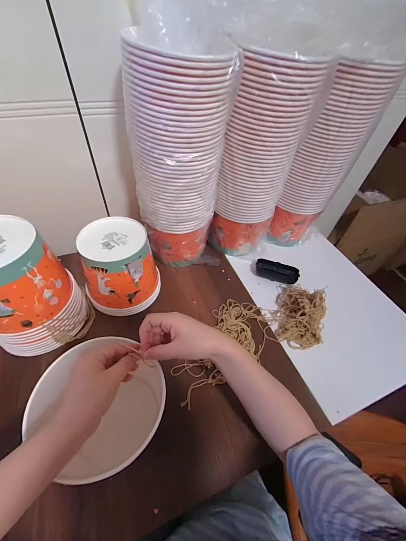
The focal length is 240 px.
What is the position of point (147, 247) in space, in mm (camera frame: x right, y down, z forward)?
(-111, -46, 470)

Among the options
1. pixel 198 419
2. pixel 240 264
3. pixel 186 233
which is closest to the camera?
pixel 198 419

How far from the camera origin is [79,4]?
346mm

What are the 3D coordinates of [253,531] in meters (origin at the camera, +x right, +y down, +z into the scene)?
(0.086, 0.445, 0.405)

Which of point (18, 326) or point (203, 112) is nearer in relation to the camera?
point (203, 112)

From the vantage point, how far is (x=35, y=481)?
22.6 centimetres

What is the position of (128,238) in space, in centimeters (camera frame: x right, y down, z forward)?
(-14.9, -6.4, 47.5)

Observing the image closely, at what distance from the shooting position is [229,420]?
41.5 centimetres

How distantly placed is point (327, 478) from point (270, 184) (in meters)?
0.475

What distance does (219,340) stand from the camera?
323 millimetres

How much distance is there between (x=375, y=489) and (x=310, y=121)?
541 millimetres

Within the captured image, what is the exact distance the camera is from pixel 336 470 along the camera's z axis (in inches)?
11.08

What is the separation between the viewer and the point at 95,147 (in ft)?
1.604

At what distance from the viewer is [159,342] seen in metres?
0.350

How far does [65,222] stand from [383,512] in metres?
0.776

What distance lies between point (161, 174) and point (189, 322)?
261mm

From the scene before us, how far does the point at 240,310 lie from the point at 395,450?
0.690 metres

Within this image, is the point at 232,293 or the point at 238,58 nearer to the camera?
the point at 238,58

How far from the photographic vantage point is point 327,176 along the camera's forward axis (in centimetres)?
52.1

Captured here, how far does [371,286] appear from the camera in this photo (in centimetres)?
68.2

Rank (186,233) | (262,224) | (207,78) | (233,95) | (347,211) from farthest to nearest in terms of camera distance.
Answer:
(347,211) → (262,224) → (186,233) → (233,95) → (207,78)

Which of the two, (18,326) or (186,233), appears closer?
(18,326)

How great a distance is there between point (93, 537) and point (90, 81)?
0.692m
